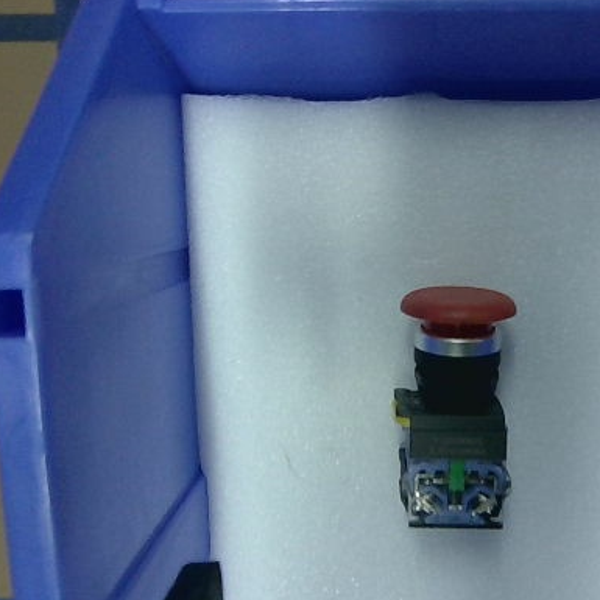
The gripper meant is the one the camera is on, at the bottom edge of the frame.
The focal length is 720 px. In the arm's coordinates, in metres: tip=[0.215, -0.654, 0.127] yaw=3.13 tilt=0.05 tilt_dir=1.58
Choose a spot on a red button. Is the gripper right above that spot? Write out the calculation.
Red button: pixel (457, 410)
Spot straight below the gripper: (430, 450)
Error right in the picture: about 0.009 m
Error up in the picture: about 0.013 m
Picture right, in the arm's axes = (cos(yaw), sin(yaw)) = (cos(3.13), sin(3.13)) = (-1.000, 0.012)
Picture up, in the arm's axes = (-sin(yaw), cos(yaw)) = (-0.012, -1.000)
Move = error right * picture right + error up * picture up = 0.009 * (-1.000, 0.012) + 0.013 * (-0.012, -1.000) = (-0.009, -0.013) m
New position = tip + move = (0.215, -0.654) + (-0.009, -0.013) = (0.206, -0.667) m
Length of the move = sqrt((-0.009)^2 + (-0.013)^2) = 0.016 m
Lined up (within 0.02 m)? 0.016 < 0.02, so yes
